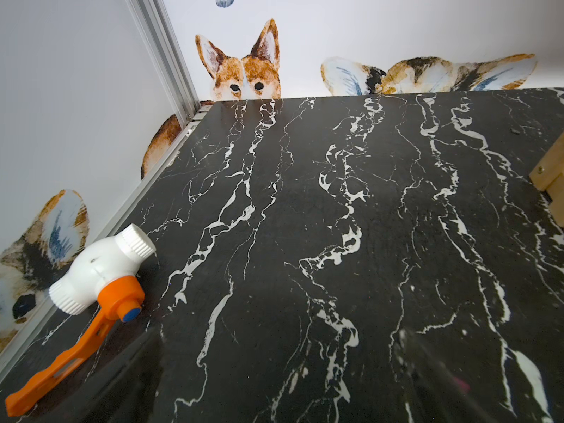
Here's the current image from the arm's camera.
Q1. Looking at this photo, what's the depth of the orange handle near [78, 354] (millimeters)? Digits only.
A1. 160

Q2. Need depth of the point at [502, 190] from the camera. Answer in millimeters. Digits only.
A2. 216

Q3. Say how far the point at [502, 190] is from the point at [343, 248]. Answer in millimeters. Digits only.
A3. 158

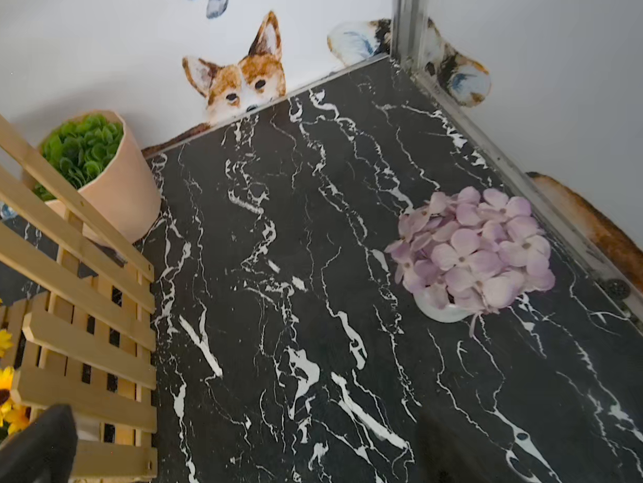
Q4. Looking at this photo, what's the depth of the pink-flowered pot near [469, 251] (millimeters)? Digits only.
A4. 261

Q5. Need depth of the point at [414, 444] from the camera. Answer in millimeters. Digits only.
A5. 306

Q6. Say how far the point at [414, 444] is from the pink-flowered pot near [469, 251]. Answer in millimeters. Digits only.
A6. 152

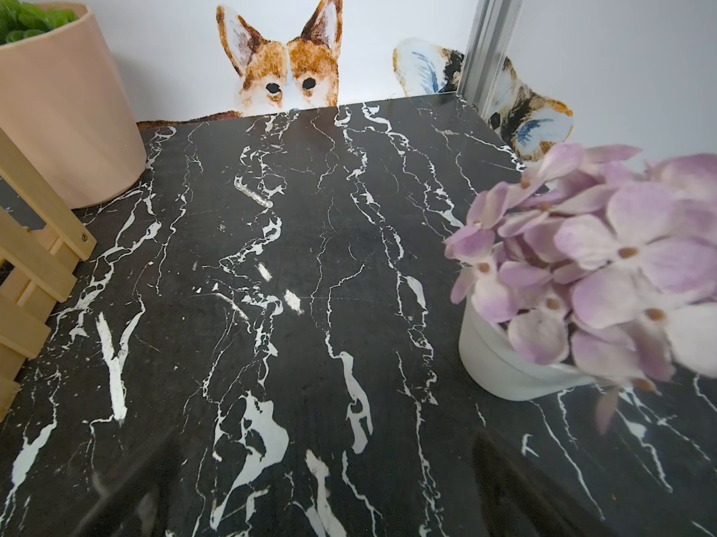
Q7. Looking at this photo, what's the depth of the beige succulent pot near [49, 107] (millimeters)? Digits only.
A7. 197

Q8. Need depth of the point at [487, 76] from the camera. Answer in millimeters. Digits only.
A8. 423

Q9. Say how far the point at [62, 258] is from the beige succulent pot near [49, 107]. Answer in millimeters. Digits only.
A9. 104

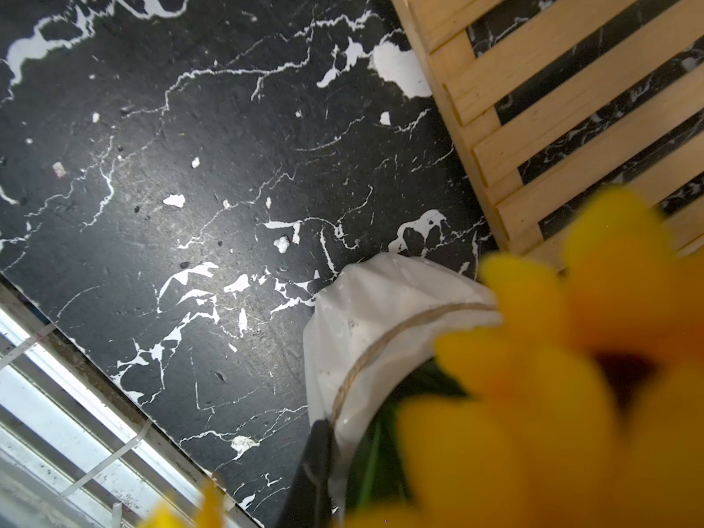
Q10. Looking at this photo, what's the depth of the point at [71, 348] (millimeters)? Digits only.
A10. 154

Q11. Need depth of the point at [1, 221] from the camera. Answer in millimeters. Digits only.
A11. 132

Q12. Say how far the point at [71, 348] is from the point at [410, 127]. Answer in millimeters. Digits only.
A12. 210

